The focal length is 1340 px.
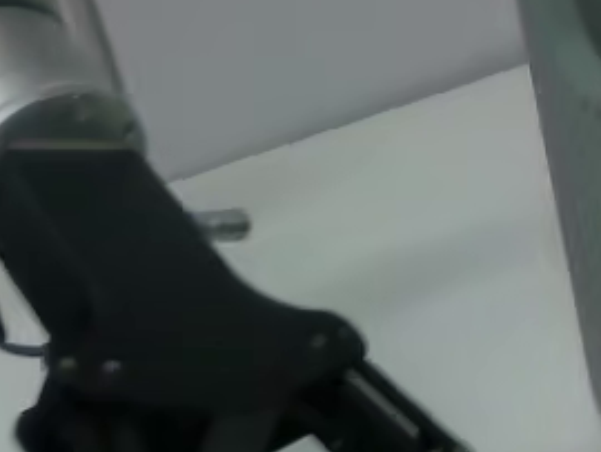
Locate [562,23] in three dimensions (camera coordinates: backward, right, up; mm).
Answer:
(-396, 75, 58)

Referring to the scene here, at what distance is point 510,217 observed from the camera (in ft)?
2.144

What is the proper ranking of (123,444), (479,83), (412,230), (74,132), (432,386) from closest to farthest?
(123,444), (74,132), (432,386), (412,230), (479,83)

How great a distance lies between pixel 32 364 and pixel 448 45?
336mm

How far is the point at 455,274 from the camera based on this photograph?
2.023 ft

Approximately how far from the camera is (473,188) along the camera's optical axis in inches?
27.20

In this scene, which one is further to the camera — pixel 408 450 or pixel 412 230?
pixel 412 230

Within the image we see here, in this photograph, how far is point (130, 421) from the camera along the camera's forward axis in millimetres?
314

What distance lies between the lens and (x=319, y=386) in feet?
1.089

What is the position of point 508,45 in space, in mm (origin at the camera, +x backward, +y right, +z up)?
(-841, 127, 110)

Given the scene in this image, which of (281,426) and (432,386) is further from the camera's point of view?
(432,386)

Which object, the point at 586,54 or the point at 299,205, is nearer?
the point at 586,54

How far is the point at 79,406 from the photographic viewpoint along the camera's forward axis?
315mm

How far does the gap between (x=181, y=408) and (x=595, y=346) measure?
21.1 centimetres

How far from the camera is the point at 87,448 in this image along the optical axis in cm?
30.9

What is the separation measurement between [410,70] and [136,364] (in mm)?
546

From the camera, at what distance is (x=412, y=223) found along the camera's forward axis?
674 millimetres

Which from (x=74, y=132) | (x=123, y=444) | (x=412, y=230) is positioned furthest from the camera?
(x=412, y=230)

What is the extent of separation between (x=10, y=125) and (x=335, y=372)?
113mm

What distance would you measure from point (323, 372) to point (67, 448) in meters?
0.064

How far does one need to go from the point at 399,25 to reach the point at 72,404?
54.0cm

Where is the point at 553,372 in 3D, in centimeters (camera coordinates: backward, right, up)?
(-52.9, 9.9, -5.8)

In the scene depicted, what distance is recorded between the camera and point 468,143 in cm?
74.0
